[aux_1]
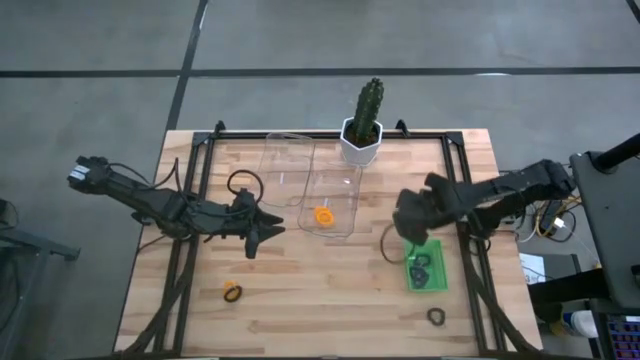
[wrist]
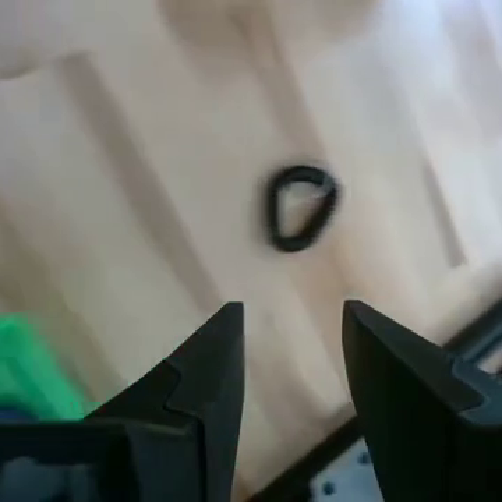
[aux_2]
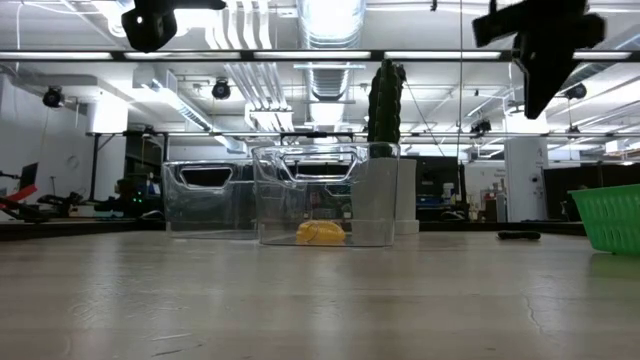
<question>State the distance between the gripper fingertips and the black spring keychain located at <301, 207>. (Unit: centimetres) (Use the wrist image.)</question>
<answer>about 17.8 cm</answer>
